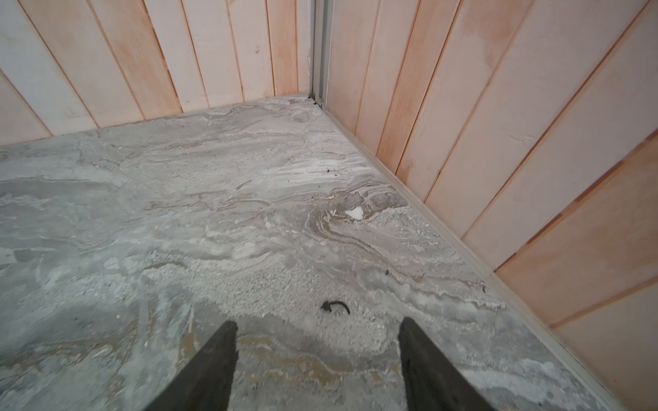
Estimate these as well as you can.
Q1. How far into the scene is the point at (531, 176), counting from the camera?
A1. About 0.227 m.

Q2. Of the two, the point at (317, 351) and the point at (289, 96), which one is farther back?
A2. The point at (289, 96).

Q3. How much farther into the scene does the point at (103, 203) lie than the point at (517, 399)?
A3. About 0.107 m.

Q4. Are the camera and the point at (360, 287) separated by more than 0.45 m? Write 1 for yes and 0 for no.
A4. 0

